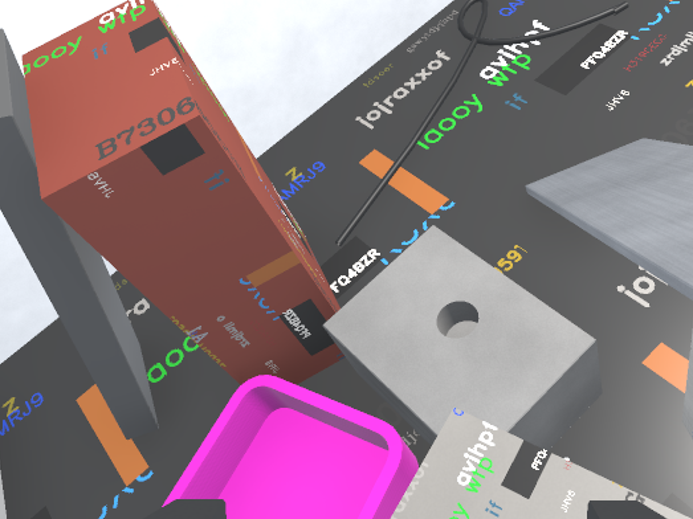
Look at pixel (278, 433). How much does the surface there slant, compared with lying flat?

~0 deg.

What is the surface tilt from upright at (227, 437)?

~1 deg.

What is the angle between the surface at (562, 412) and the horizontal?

~90 deg.

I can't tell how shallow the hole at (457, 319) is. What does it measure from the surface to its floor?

~19 millimeters.

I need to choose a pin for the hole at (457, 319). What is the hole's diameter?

~20 millimeters.

